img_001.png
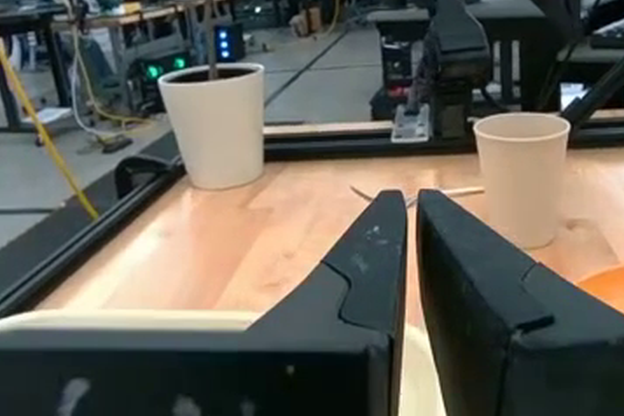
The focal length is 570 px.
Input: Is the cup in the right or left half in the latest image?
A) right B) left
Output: A
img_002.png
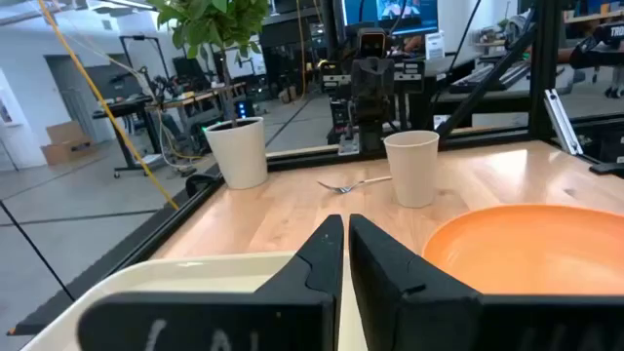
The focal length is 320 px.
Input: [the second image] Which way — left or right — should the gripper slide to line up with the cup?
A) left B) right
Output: B
